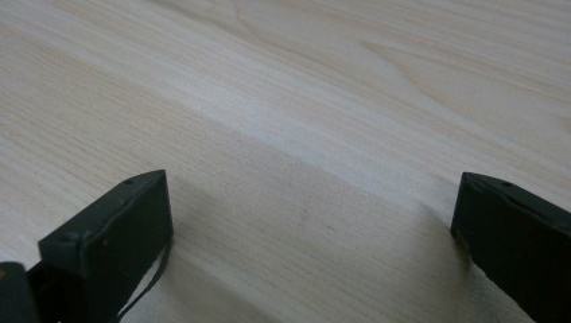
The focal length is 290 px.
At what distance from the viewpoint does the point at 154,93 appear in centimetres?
12.5

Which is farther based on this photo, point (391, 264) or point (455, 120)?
point (455, 120)

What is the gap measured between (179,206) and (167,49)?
0.079 metres

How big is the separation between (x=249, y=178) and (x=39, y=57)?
0.117 m

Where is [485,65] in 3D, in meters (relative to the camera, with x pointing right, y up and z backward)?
(0.092, 0.044, -0.133)

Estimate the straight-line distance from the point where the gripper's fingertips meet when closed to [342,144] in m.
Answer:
0.019

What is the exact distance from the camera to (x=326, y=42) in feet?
0.457

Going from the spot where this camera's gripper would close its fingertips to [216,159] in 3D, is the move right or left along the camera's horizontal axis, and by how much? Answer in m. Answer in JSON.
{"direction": "left", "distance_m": 0.035}

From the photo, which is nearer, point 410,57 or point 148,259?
point 148,259

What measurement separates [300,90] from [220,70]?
3.8cm

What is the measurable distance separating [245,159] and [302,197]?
0.026 metres

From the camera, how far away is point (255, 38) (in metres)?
0.140

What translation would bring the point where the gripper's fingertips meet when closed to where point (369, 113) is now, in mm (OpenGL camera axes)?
(26, 26, -8)

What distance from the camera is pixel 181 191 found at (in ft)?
0.345

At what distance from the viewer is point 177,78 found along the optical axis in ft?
0.422

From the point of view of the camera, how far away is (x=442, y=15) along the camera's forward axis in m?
0.149

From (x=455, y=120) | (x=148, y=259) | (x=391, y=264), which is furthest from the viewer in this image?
(x=455, y=120)

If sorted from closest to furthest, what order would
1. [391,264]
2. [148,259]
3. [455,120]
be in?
[148,259], [391,264], [455,120]

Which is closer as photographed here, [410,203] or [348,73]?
[410,203]

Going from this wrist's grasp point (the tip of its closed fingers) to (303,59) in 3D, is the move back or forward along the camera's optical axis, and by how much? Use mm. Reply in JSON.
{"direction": "forward", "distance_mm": 22}

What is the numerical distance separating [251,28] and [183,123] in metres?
0.061

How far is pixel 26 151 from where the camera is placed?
11.2cm

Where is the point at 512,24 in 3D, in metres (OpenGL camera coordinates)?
(0.114, 0.068, -0.146)

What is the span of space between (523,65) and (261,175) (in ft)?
0.427

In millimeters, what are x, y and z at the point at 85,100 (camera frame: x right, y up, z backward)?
(-85, 26, -123)

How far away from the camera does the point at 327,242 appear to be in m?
0.097

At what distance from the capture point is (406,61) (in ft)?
0.440
